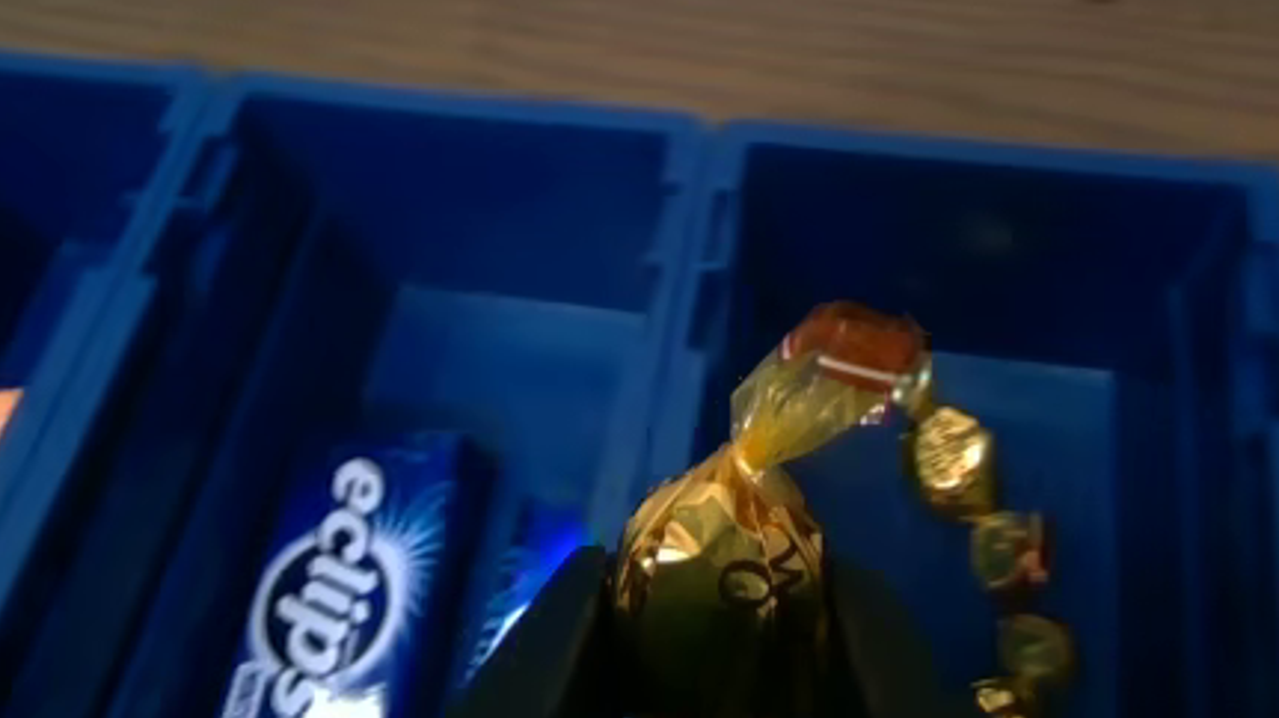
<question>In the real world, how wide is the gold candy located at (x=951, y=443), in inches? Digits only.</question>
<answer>0.7</answer>
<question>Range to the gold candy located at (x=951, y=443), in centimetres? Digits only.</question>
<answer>21.6</answer>
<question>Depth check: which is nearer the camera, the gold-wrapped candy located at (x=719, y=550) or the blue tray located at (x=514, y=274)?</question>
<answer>gold-wrapped candy</answer>
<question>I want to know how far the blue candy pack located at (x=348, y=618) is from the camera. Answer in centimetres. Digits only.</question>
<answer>19.7</answer>
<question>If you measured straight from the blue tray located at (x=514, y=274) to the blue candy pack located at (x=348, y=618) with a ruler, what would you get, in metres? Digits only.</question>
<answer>0.085</answer>
